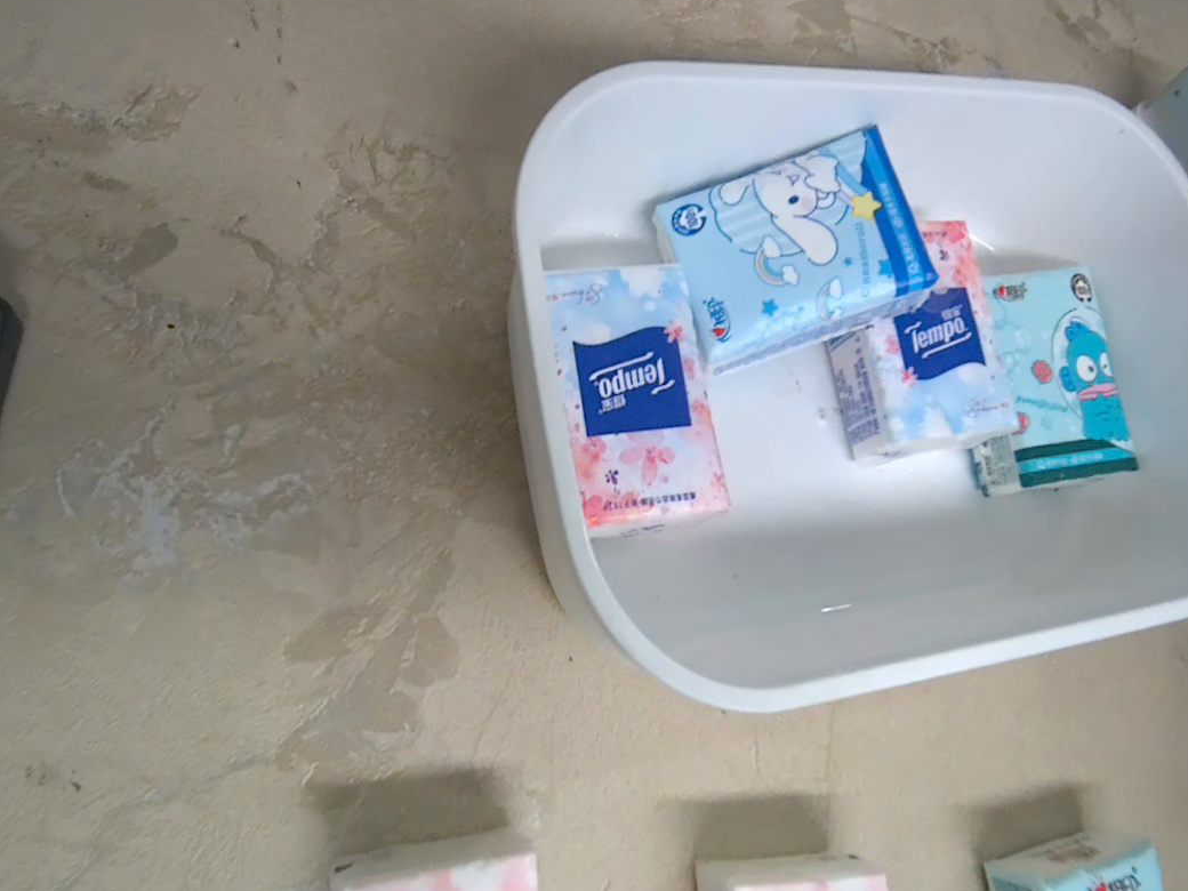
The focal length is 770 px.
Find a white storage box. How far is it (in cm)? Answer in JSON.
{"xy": [865, 580], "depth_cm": 26.8}
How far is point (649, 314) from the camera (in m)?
0.232
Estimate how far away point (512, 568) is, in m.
0.237
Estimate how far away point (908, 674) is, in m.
0.194
